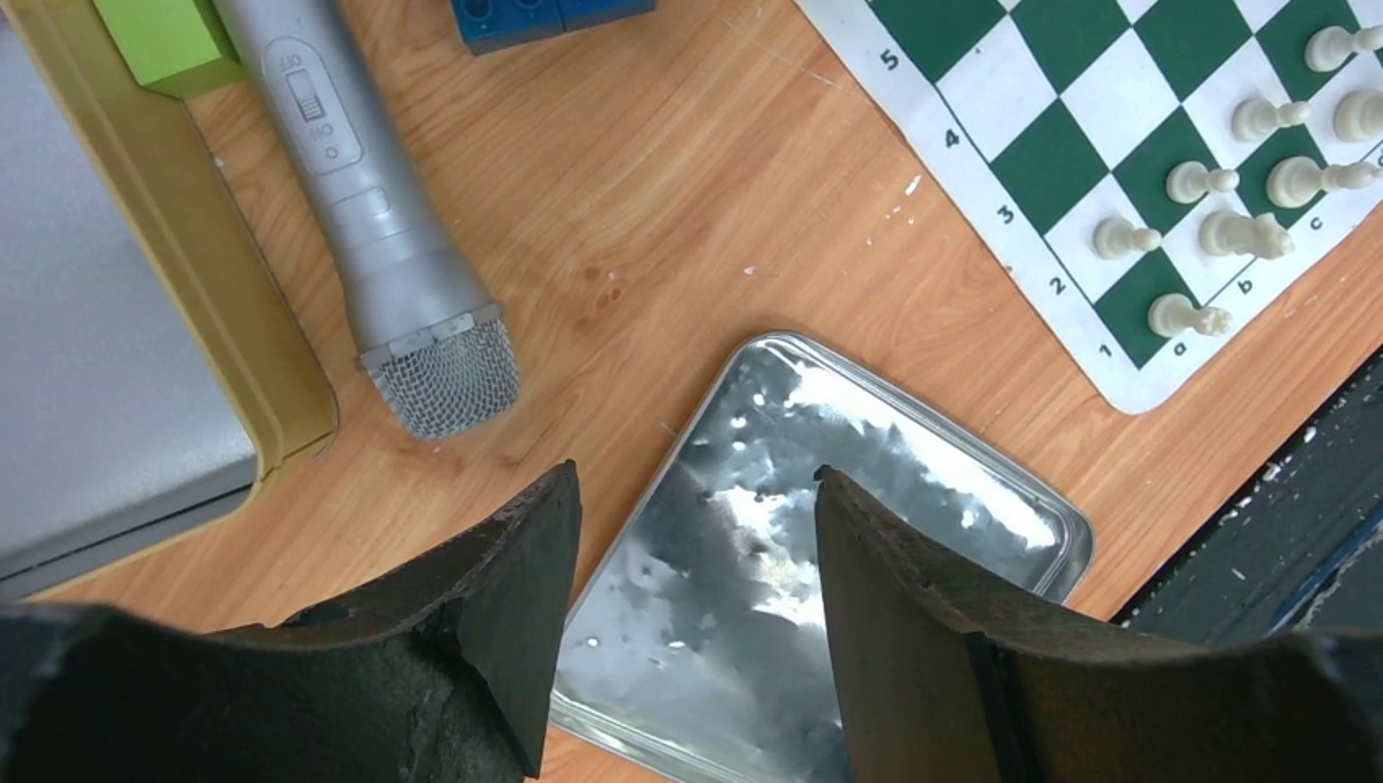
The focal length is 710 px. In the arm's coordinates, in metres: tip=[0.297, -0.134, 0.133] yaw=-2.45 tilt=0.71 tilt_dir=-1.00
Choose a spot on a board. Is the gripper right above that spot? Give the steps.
Board: at (1049, 97)
Spot straight below the gripper: (665, 382)
Error right in the picture ≈ 0.145 m
Error up in the picture ≈ 0.109 m
Picture right, in the arm's axes = (cos(yaw), sin(yaw)) = (cos(-2.45), sin(-2.45)) = (-0.770, -0.638)
Picture up, in the arm's axes = (-sin(yaw), cos(yaw)) = (0.638, -0.770)
Move = error right · picture right + error up · picture up = 0.145 · (-0.770, -0.638) + 0.109 · (0.638, -0.770) = (-0.042, -0.176) m
New position = tip + move = (0.297, -0.134) + (-0.042, -0.176) = (0.255, -0.310) m
Length of the move = √((-0.042)² + (-0.176)²) = 0.181 m
Lined up (within 0.02 m)? 0.181 ≥ 0.02, so no
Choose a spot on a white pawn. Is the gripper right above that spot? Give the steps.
White pawn: at (1193, 180)
Spot straight below the gripper: (665, 382)
Error right in the picture ≈ 0.205 m
Error up in the picture ≈ 0.080 m
Picture right, in the arm's axes = (cos(yaw), sin(yaw)) = (cos(-2.45), sin(-2.45)) = (-0.770, -0.638)
Picture up, in the arm's axes = (-sin(yaw), cos(yaw)) = (0.638, -0.770)
Move = error right · picture right + error up · picture up = 0.205 · (-0.770, -0.638) + 0.080 · (0.638, -0.770) = (-0.107, -0.192) m
New position = tip + move = (0.297, -0.134) + (-0.107, -0.192) = (0.190, -0.326) m
Length of the move = √((-0.107)² + (-0.192)²) = 0.220 m
Lined up (within 0.02 m)? 0.220 ≥ 0.02, so no
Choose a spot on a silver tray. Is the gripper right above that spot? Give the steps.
Silver tray: at (693, 689)
Spot straight below the gripper: (665, 382)
Error right in the picture ≈ 0.012 m
Error up in the picture ≈ -0.133 m
Picture right, in the arm's axes = (cos(yaw), sin(yaw)) = (cos(-2.45), sin(-2.45)) = (-0.770, -0.638)
Picture up, in the arm's axes = (-sin(yaw), cos(yaw)) = (0.638, -0.770)
Move = error right · picture right + error up · picture up = 0.012 · (-0.770, -0.638) + (-0.133) · (0.638, -0.770) = (-0.094, 0.095) m
New position = tip + move = (0.297, -0.134) + (-0.094, 0.095) = (0.203, -0.039) m
Length of the move = √((-0.094)² + 0.095²) = 0.134 m
Lined up (within 0.02 m)? 0.134 ≥ 0.02, so no
